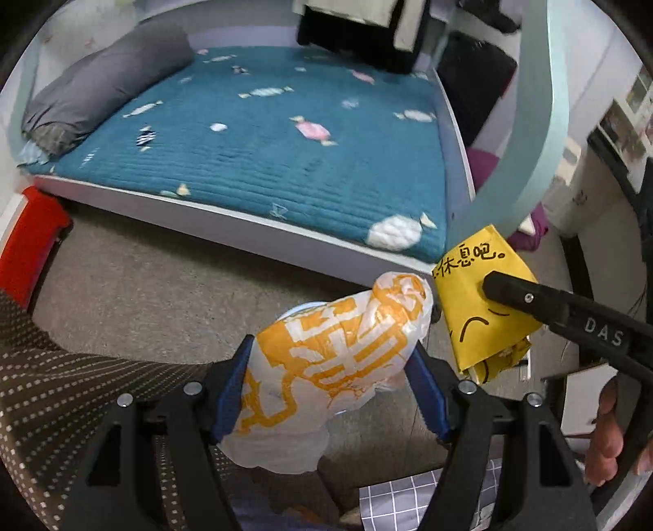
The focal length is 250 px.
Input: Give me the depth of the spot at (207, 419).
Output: Around 5.9 cm.
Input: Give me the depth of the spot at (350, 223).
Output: Around 43.9 cm.
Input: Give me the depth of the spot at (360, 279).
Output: Around 54.5 cm.
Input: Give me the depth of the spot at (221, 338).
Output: Around 72.8 cm.
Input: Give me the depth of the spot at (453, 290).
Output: Around 17.0 cm.
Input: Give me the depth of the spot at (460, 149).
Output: Around 48.0 cm.
